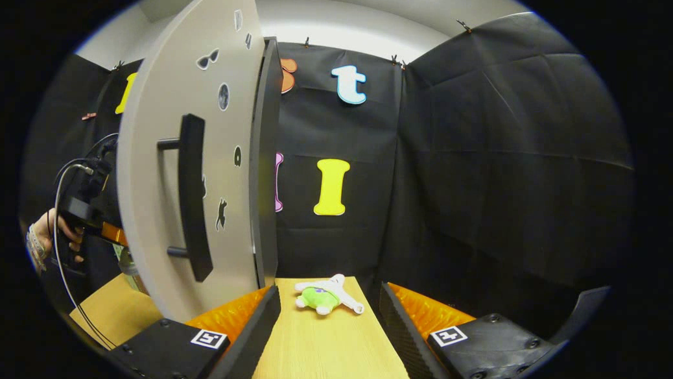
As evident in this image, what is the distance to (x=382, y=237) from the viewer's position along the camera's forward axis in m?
1.14

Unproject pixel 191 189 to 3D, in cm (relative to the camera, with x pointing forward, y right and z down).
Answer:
(12.8, -10.8, -0.1)

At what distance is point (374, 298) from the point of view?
1.14 metres

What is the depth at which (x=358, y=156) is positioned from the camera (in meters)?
1.03

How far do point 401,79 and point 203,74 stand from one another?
3.829ft

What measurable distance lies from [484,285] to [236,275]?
760 millimetres

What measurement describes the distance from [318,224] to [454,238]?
0.64 m

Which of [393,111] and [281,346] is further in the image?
[393,111]

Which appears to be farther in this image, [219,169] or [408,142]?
[408,142]

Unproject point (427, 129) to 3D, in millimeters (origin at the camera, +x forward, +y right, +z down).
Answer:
(865, 424, -316)

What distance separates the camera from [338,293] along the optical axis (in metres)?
0.65

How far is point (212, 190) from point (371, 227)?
0.97m

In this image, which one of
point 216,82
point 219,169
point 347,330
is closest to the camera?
point 216,82

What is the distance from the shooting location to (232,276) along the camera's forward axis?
0.919ft

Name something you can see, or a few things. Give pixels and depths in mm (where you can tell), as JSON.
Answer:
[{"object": "table", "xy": [319, 359]}, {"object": "door", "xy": [170, 151], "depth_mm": 134}]

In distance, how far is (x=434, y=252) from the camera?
31.42 inches

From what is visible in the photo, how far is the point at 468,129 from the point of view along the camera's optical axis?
0.65 m

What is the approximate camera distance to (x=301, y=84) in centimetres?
91.0
